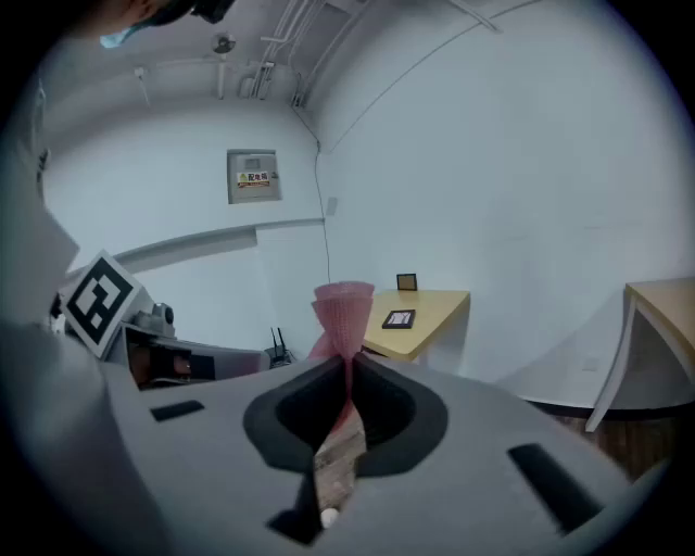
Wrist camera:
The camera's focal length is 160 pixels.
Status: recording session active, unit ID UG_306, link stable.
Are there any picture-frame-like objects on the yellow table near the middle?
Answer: Yes, there are.
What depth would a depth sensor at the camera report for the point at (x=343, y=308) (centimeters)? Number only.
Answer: 10.6
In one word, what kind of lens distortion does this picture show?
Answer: Fisheye
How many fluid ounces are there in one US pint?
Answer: 16 fluid ounces
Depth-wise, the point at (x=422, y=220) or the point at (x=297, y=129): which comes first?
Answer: point at (x=422, y=220)
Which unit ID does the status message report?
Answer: UG_306
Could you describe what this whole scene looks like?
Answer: A wide fisheye view shows a room with plain white walls, exposed pipes near the ceiling and yellow-topped tables. In the foreground is a pale gripper-like device with a dark opening and something pink at its middle. A black-and-white square marker sits on the left.
